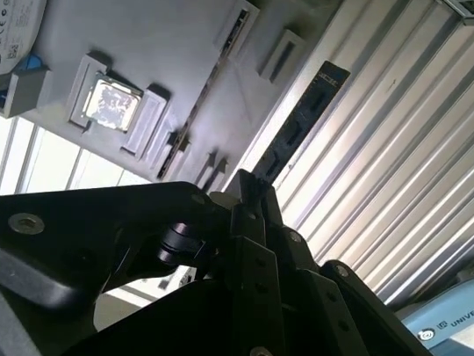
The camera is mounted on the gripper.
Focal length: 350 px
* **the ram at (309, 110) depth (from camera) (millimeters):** 136
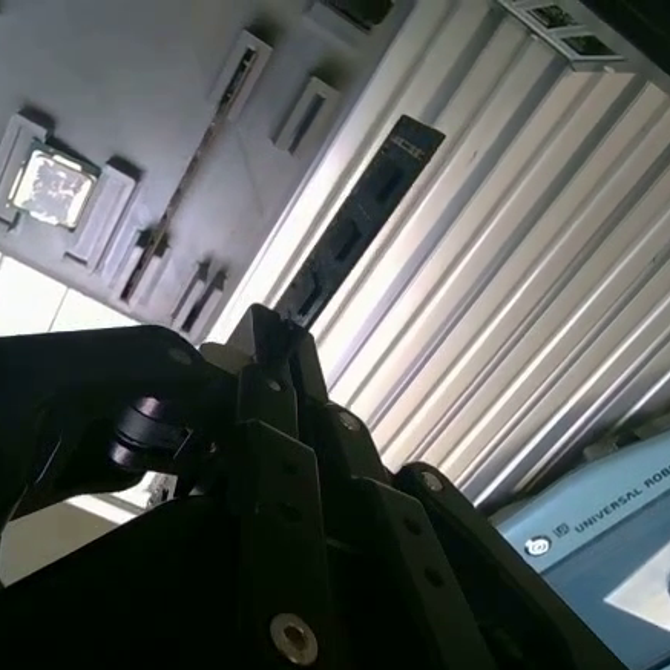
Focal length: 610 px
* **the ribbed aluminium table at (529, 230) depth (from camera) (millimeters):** 330
